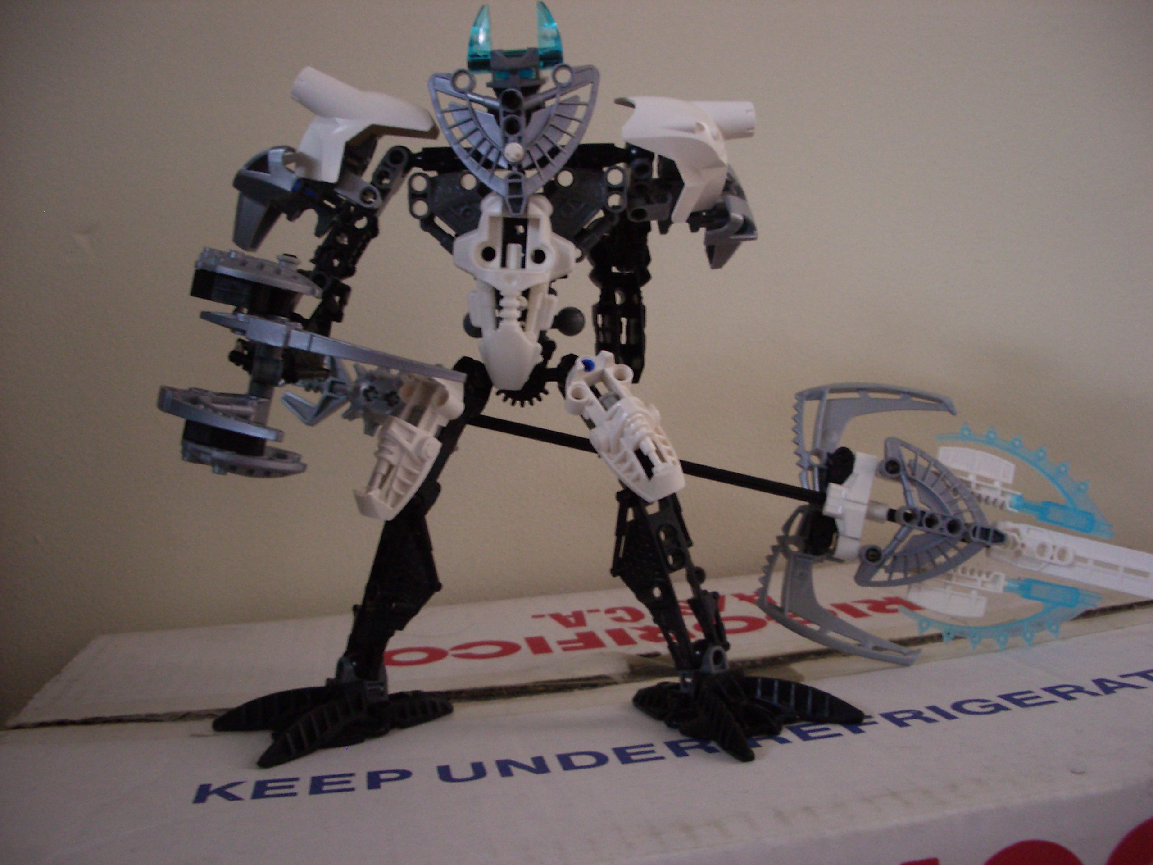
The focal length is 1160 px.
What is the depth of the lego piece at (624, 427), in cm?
36.3
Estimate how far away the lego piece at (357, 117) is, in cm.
36.2
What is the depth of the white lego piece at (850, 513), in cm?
38.4
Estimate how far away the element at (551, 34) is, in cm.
36.8
